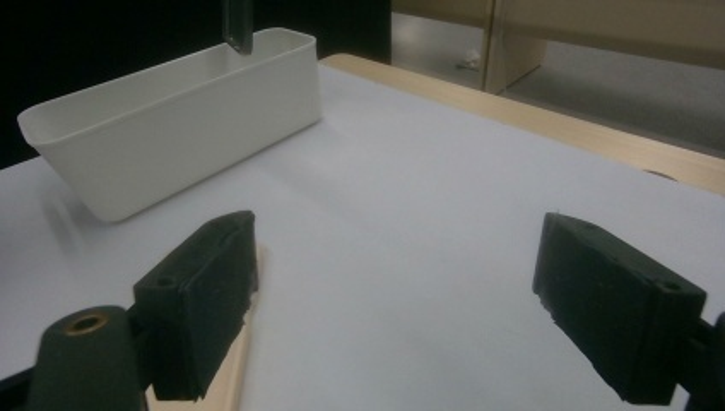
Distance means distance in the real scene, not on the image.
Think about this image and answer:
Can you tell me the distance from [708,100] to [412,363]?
2.19m

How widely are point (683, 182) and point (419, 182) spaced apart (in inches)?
9.84

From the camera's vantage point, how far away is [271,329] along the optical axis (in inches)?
9.85

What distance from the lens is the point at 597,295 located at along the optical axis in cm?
7.6

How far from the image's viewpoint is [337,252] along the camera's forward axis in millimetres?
297

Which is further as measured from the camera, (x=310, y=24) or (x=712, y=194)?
(x=310, y=24)

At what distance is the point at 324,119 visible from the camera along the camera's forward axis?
462 millimetres

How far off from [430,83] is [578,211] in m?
0.33

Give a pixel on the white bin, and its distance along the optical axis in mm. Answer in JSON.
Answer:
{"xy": [173, 129], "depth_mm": 335}

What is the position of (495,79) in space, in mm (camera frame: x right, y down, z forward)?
(668, -631, 1856)

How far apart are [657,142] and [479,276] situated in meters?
0.30

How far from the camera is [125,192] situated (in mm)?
333

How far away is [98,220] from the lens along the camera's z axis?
0.35 m

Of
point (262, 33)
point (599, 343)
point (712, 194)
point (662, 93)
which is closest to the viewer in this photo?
point (599, 343)

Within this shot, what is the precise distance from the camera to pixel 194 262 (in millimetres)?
69

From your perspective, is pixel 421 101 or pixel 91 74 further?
pixel 91 74

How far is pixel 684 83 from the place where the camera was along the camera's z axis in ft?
5.95

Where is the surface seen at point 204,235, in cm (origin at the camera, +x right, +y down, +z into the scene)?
(-3.4, 0.7, 8.1)
